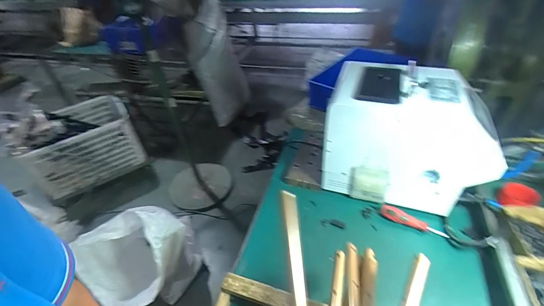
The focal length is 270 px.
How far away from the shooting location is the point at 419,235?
644 mm

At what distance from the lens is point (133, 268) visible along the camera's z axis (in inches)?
48.69

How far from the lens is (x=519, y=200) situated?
0.663 m

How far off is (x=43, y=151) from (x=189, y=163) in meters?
0.904

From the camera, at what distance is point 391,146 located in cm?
59.3

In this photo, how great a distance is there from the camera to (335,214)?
0.709 m

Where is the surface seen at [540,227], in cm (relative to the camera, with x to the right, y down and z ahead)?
(60.0, 16.7, 61.4)

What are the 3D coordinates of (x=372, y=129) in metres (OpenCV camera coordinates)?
(0.210, -0.049, 0.572)

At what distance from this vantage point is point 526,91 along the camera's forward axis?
99.7 cm

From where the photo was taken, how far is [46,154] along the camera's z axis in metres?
1.764

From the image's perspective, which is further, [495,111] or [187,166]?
[187,166]

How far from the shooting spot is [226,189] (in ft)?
6.274

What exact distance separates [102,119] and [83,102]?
9.61 inches

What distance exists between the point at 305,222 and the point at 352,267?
11.69 inches

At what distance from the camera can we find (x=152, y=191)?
2.033 metres

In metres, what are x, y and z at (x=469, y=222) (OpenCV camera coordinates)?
(0.478, 0.170, 0.666)

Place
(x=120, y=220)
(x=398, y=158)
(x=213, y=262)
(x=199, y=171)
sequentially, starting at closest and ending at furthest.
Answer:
(x=398, y=158) < (x=120, y=220) < (x=213, y=262) < (x=199, y=171)

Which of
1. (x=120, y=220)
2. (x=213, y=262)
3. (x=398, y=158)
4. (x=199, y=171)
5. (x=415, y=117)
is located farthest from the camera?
(x=199, y=171)

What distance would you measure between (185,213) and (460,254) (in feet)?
5.056

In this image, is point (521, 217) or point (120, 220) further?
point (120, 220)

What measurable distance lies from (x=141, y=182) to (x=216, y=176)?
0.640 meters

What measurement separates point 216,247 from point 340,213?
109.4 centimetres

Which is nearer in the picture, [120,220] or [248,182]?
[120,220]
